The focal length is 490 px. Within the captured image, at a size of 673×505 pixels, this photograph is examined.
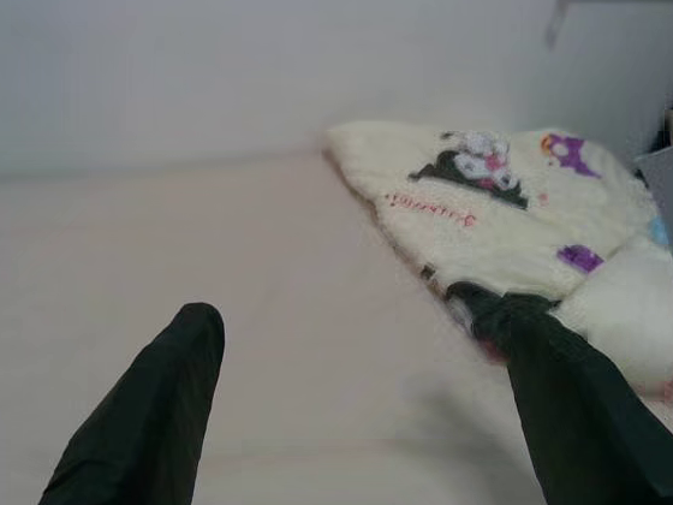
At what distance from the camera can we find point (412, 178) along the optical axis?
828 mm

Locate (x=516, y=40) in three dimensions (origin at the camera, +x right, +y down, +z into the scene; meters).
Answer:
(0.350, -0.414, 0.989)

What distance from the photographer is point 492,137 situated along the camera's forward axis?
37.25 inches

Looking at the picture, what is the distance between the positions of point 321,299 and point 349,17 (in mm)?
511

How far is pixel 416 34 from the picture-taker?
2.970 ft

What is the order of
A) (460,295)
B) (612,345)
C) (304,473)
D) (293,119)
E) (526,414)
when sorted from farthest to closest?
(293,119)
(460,295)
(612,345)
(304,473)
(526,414)

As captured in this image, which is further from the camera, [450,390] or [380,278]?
[380,278]

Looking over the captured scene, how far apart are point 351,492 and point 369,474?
0.025 m

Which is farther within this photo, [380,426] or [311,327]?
[311,327]

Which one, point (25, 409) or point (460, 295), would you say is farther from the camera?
point (460, 295)

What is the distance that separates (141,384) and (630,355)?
0.562 metres

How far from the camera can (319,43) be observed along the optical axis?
2.793 ft

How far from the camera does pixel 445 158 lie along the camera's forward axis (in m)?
0.882

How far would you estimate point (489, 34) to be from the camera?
960 mm

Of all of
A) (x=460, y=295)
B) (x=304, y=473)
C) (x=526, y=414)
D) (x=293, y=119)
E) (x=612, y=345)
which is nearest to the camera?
(x=526, y=414)

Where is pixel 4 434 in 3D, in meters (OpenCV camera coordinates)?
(-0.297, 0.163, 0.429)

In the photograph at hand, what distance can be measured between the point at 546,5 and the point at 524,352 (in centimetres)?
106.4

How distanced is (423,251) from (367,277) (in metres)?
0.084

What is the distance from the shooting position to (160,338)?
0.287ft

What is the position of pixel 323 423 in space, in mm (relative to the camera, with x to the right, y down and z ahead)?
(-13, 167, 478)

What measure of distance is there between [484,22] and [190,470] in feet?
3.355

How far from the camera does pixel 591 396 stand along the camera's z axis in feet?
0.240

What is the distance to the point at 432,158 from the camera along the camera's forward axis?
877mm
